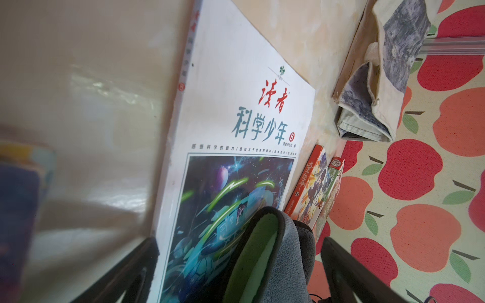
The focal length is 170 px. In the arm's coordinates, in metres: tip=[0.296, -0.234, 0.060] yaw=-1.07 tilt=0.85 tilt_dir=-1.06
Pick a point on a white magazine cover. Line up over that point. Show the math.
White magazine cover: pixel (243, 108)
Going straight down, the gripper lands at: (192, 204)
Offset right in the picture: about 0.056 m
Offset up in the picture: about 0.054 m
Picture right, in the arm's axes = (cos(yaw), sin(yaw)) = (cos(-1.07), sin(-1.07)) = (0.480, -0.877)
Picture up, in the arm's axes = (-sin(yaw), cos(yaw)) = (0.877, 0.480)
Move = offset right * picture right + offset up * picture up = 0.056 * (0.480, -0.877) + 0.054 * (0.877, 0.480) = (0.074, -0.023) m
Target = tip + move = (0.296, -0.234) + (0.074, -0.023) = (0.370, -0.257) m
Length of the move = sqrt(0.074^2 + (-0.023)^2) = 0.077 m
Lined up already (within 0.02 m)? 0.077 >= 0.02, so no
